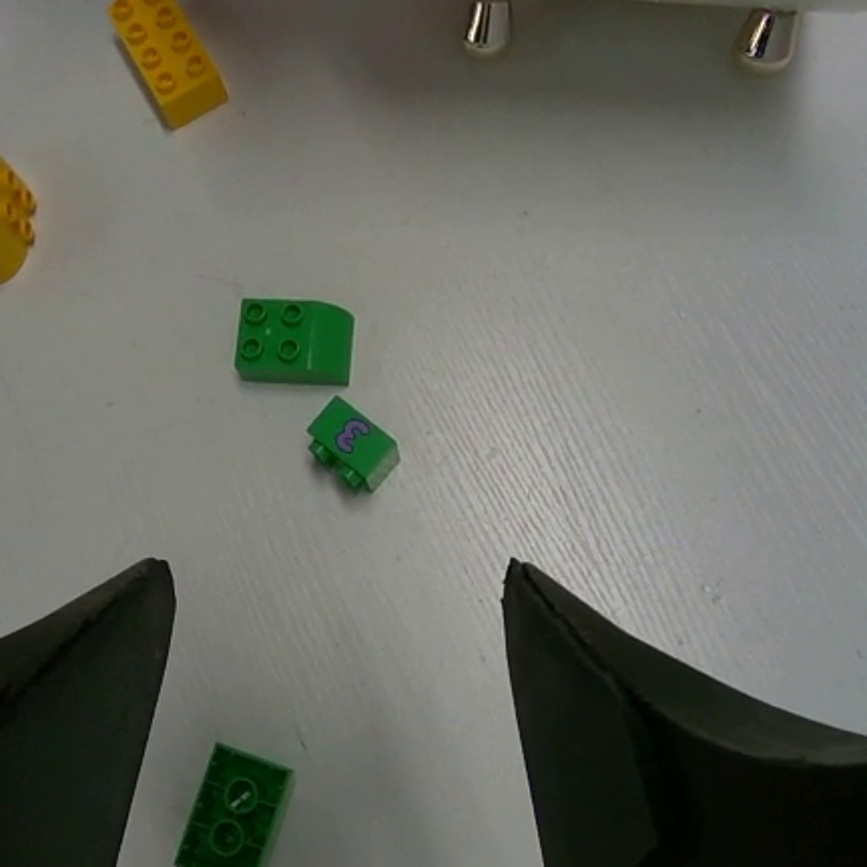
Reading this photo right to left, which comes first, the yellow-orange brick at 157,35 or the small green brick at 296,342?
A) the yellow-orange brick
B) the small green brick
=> B) the small green brick
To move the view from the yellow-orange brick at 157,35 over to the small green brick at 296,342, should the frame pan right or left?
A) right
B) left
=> A) right
